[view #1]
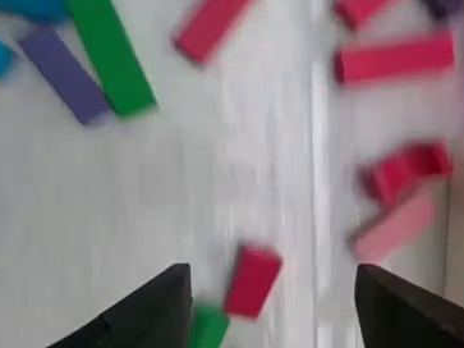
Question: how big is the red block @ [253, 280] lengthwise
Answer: About 60 mm

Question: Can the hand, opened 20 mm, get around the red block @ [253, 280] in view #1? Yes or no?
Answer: No

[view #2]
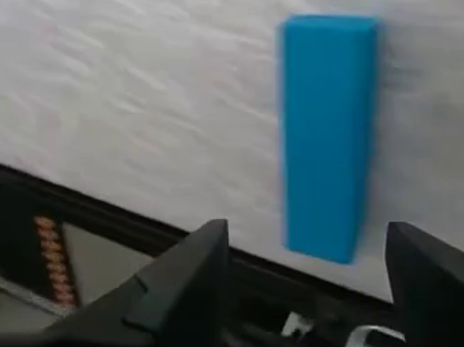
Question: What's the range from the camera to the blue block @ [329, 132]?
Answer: About 129 mm

